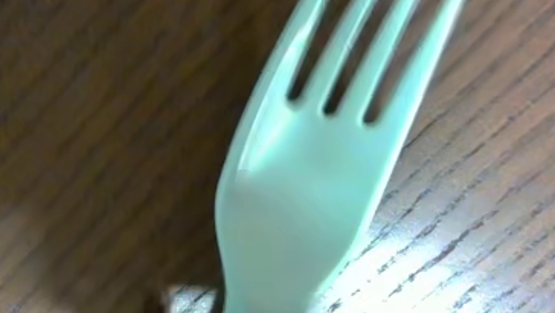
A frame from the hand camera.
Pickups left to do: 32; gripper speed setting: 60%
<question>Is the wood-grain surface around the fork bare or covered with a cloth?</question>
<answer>The surface is bare, with no cloth over it.</answer>
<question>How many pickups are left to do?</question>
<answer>There are 32 pickups left to do.</answer>
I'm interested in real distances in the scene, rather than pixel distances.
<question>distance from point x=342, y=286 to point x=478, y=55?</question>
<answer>4.6 centimetres</answer>
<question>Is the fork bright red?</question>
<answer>No, it isn't.</answer>
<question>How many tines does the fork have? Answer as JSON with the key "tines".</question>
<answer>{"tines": 4}</answer>
